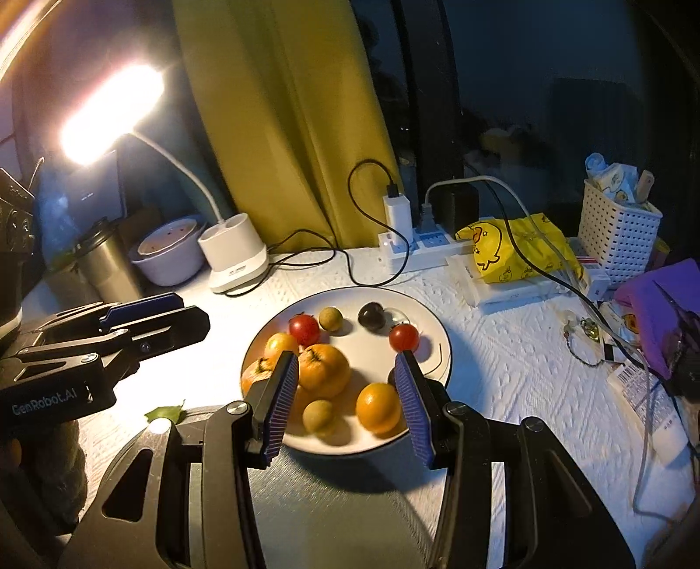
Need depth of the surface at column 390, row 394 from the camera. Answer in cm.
around 17.0 cm

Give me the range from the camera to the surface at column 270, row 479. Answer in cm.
around 15.6 cm

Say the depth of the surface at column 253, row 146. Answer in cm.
around 30.9 cm

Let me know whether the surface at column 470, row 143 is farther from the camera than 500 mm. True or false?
false

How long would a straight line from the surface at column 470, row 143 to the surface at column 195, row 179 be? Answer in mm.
around 408 mm

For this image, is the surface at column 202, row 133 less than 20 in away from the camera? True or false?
true

